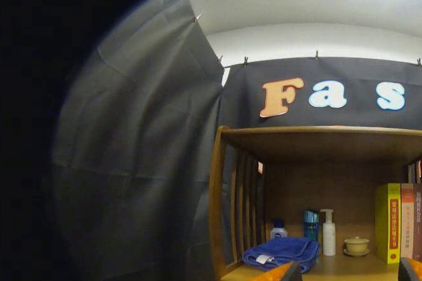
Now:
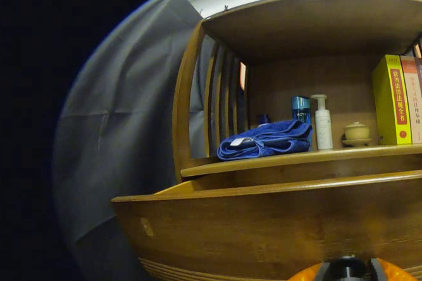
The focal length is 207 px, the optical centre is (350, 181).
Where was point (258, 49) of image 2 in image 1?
[274, 155]
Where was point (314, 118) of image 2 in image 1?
[322, 230]
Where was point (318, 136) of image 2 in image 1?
[324, 246]
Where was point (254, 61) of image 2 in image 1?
[270, 160]
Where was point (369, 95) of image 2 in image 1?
[370, 207]
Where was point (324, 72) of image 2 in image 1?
[333, 182]
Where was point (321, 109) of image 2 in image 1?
[328, 222]
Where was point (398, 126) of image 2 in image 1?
[390, 251]
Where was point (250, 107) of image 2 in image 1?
[266, 206]
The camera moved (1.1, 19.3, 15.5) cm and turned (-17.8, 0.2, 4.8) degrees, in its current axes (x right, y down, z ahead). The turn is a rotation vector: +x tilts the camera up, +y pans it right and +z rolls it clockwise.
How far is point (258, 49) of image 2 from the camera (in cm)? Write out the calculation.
In image 1: (274, 155)
Lens distortion: too large to triangulate
Estimated depth ≈ 48.1 cm
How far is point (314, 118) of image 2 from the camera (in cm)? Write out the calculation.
In image 1: (322, 230)
Lens distortion: too large to triangulate
Estimated depth ≈ 62.2 cm
